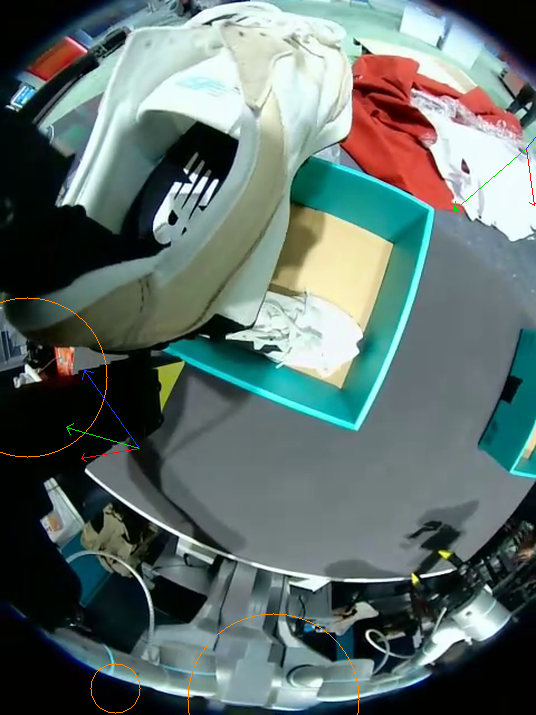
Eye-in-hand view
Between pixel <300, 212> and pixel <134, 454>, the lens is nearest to pixel <300, 212>.
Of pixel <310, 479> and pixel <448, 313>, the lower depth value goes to pixel <448, 313>.
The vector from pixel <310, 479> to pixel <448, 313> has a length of 16.8 inches.
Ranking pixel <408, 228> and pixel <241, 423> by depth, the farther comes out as pixel <241, 423>.
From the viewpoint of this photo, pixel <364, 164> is 12.9 inches away.
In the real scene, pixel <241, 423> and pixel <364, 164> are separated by 22.0 inches, point to point.
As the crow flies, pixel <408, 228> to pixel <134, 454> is 29.4 inches.
